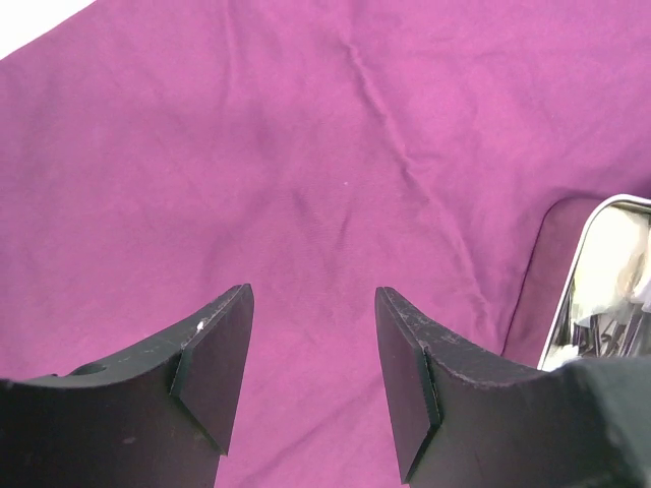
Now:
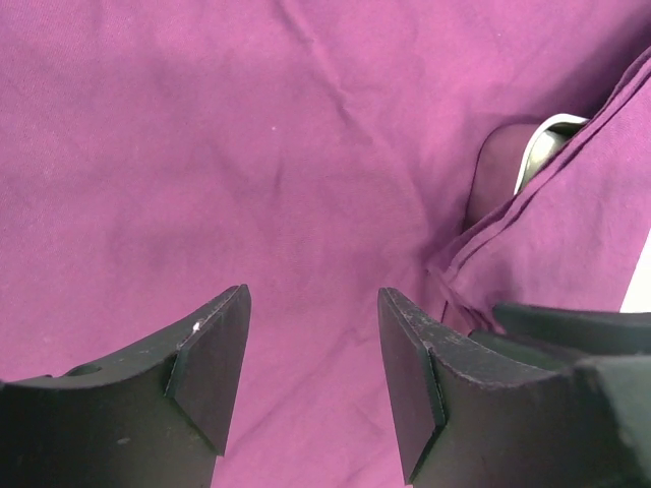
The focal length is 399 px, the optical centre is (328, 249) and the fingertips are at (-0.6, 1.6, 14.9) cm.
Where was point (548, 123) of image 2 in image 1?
[610, 200]
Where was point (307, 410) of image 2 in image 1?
[347, 434]
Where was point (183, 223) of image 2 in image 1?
[263, 254]
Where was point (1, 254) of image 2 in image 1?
[115, 264]
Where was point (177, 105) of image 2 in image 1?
[272, 160]
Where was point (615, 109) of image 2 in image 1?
out of view
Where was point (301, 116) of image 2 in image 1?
[370, 175]
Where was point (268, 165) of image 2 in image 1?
[337, 213]
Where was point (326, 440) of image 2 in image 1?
[360, 467]
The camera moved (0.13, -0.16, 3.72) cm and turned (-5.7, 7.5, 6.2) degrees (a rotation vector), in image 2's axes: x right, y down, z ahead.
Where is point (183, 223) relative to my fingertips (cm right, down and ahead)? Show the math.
Same point in image 1: (263, 254)
Lens distortion: small
With the camera's turn undone = (263, 254) rotated by (5.7, -7.5, -6.2) degrees = (206, 224)
Shift in x = 206 - 183 = 23 px
Pixels from centre = 206 - 328 = -122 px
Depth = (focal length * move right - pixels from centre * move ahead) / shift = (399 * 0.13 - (-122) * 3.72) / 23 = (51.87 - (-453.84)) / 23 = 505.71 / 23 = 22.0 cm
Right of the camera = (x - centre x) * depth / focal length = (183 - 328) * 22.0 / 399 = -8.0 cm
Down from the camera = (y - centre y) * depth / focal length = (223 - 249) * 22.0 / 399 = -1.4 cm
From the fingertips = (right, down, depth) - fingertips = (-8.0, -1.4, 22.0) - (-0.6, 1.6, 14.9) = (-7.4, -3.0, 7.1) cm
Would the fingertips close on that exact spot? no
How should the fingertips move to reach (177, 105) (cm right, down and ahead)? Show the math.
Same point in image 1: (272, 160)
Lens distortion: small
With the camera's turn undone = (272, 160) rotated by (5.7, -7.5, -6.2) degrees = (203, 124)
Shift in x = 203 - 177 = 26 px
Pixels from centre = 203 - 328 = -125 px
Depth = (focal length * move right - pixels from centre * move ahead) / shift = (399 * 0.13 - (-125) * 3.72) / 26 = (51.87 - (-465)) / 26 = 516.87 / 26 = 19.9 cm
Right of the camera = (x - centre x) * depth / focal length = (177 - 328) * 19.9 / 399 = -7.5 cm
Down from the camera = (y - centre y) * depth / focal length = (105 - 249) * 19.9 / 399 = -7.2 cm
From the fingertips = (right, down, depth) - fingertips = (-7.5, -7.2, 19.9) - (-0.6, 1.6, 14.9) = (-6.9, -8.8, 5.0) cm
Would the fingertips close on that exact spot? no
